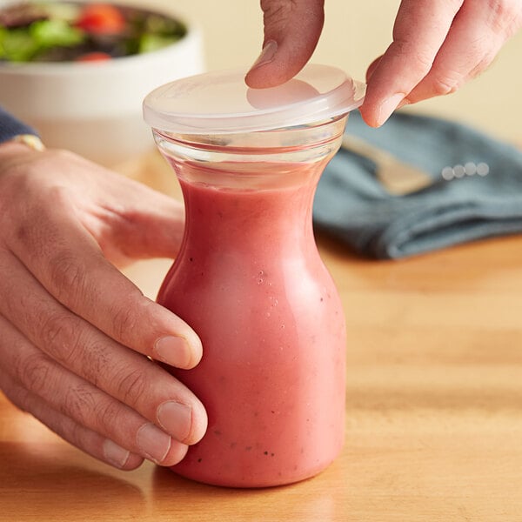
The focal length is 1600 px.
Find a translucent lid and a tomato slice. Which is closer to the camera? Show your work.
Translucent lid: pixel (250, 103), depth ≈ 61.2 cm
Tomato slice: pixel (101, 19), depth ≈ 110.5 cm
Depths: 61.2 < 110.5
Answer: translucent lid
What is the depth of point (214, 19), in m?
1.388
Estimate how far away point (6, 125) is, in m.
0.798
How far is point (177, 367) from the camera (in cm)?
63.4
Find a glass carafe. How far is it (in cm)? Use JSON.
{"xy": [258, 304], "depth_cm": 62.9}
